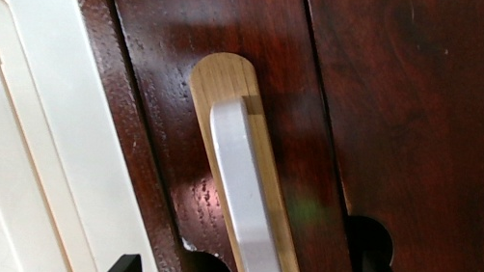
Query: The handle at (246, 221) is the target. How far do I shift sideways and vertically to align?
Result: left 0.0cm and up 1.5cm
